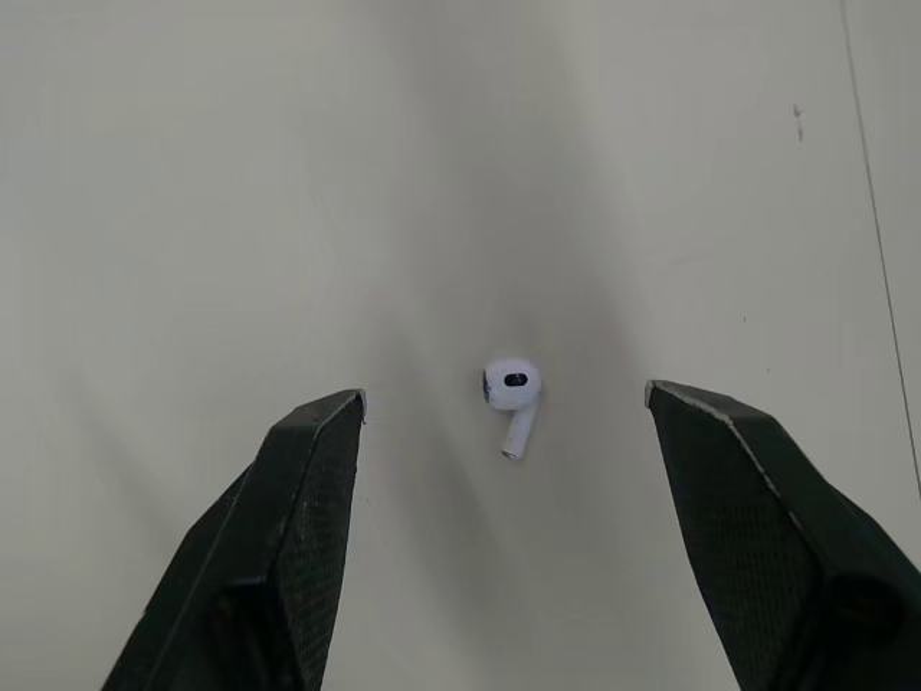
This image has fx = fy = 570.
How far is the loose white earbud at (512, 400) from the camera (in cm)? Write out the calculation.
Actual size ≈ 2.9 cm
Endpoints: (512, 357), (512, 458)
Apparent size = 458 - 357 = 101 px
Distance = focal length * actual size / apparent size = 570 * 2.9 / 101 = 16.4 cm
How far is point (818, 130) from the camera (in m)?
0.169
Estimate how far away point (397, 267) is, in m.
0.148
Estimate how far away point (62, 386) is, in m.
0.138
